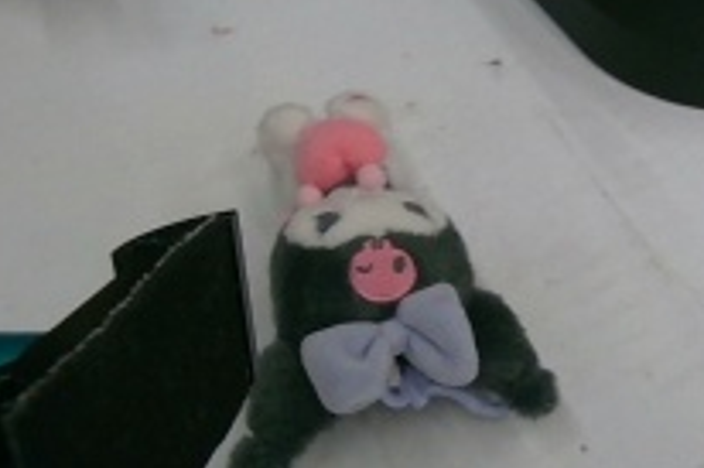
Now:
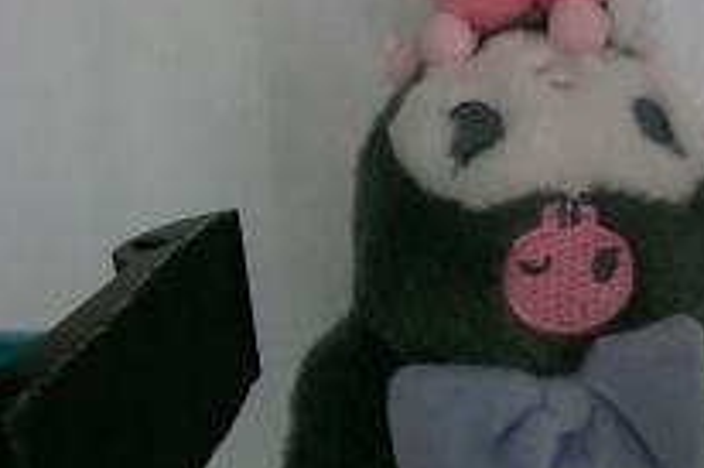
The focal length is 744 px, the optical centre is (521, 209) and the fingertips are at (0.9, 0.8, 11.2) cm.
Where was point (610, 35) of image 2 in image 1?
[388, 181]
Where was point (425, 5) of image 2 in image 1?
[295, 184]
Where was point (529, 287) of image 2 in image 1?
[363, 279]
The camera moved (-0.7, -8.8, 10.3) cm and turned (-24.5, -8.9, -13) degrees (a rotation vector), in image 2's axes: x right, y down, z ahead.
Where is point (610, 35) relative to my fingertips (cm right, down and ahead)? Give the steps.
Match in image 1: (388, 181)
Lens distortion: small
With the camera's turn undone = (388, 181) rotated by (24.5, 8.9, 13) degrees = (547, -179)
Disparity in y = -179 − 35 = -214 px
Pixels from centre = -179 − 209 = -388 px
Depth = (focal length × move down − pixels from centre × move ahead) / disparity = (744 × (-8.8) − (-388) × 10.3) / (-214) = (-6547.2 − (-3996.4)) / (-214) = -2550.8 / (-214) = 11.9 cm
Right of the camera = (x − centre x) × depth / focal length = (610 − 521) × 11.9 / 744 = 1.4 cm
Down from the camera = (y − centre y) × depth / focal length = (35 − 209) × 11.9 / 744 = -2.8 cm
Offset = (right, down, depth) − fingertips = (1.4, -2.8, 11.9) − (0.9, 0.8, 11.2) = (0.5, -3.6, 0.7) cm
Is that point where the fingertips would close? no
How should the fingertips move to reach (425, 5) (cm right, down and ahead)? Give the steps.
Match in image 1: (295, 184)
Lens distortion: small
With the camera's turn undone = (295, 184) rotated by (24.5, 8.9, 13) degrees = (448, -196)
Disparity in y = -196 − 5 = -201 px
Pixels from centre = -196 − 209 = -405 px
Depth = (focal length × move down − pixels from centre × move ahead) / disparity = (744 × (-8.8) − (-405) × 10.3) / (-201) = (-6547.2 − (-4171.5)) / (-201) = -2375.7 / (-201) = 11.8 cm
Right of the camera = (x − centre x) × depth / focal length = (425 − 521) × 11.8 / 744 = -1.5 cm
Down from the camera = (y − centre y) × depth / focal length = (5 − 209) × 11.8 / 744 = -3.2 cm
Offset = (right, down, depth) − fingertips = (-1.5, -3.2, 11.8) − (0.9, 0.8, 11.2) = (-2.4, -4.0, 0.6) cm
Is that point where the fingertips would close? no
